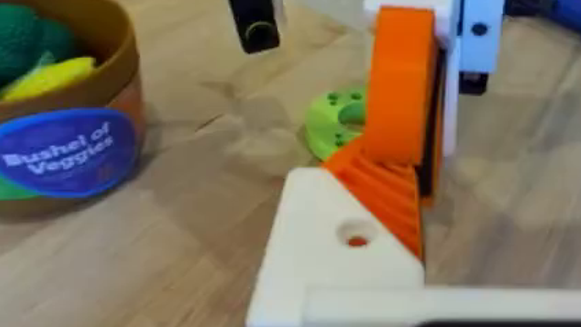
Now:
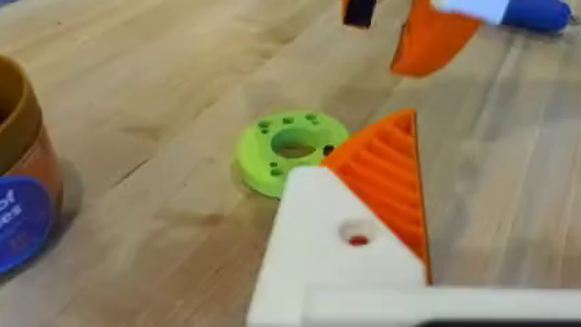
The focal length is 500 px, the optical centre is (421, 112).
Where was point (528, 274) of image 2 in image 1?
[576, 280]
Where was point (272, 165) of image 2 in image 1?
[337, 136]
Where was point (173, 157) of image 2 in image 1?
[246, 115]
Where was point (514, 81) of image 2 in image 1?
[579, 90]
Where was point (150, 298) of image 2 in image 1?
[214, 242]
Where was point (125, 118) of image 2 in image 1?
[205, 73]
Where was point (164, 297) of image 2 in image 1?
[227, 243]
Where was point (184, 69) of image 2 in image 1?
hidden
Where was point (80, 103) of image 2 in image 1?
[166, 54]
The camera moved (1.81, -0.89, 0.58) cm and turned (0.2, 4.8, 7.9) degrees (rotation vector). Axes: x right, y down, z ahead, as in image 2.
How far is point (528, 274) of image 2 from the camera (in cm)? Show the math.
In image 1: (576, 280)
Lens distortion: small
Without the rotation = (576, 280) rotated by (-0.2, -4.8, -7.9) degrees = (552, 258)
Parallax in x = 552 - 528 = 24 px
Pixels from centre = 552 - 421 = 131 px
Depth = (focal length · move right - pixels from centre · move ahead) / parallax = (500 · 1.81 - 131 · 0.58) / 24 = (905 - 75.98) / 24 = 829.02 / 24 = 34.5 cm
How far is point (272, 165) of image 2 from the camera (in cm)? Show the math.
In image 1: (337, 136)
Lens distortion: small
Without the rotation = (337, 136) rotated by (-0.2, -4.8, -7.9) degrees = (298, 153)
Parallax in x = 298 - 272 = 26 px
Pixels from centre = 298 - 421 = -123 px
Depth = (focal length · move right - pixels from centre · move ahead) / parallax = (500 · 1.81 - (-123) · 0.58) / 26 = (905 - (-71.34)) / 26 = 976.34 / 26 = 37.6 cm
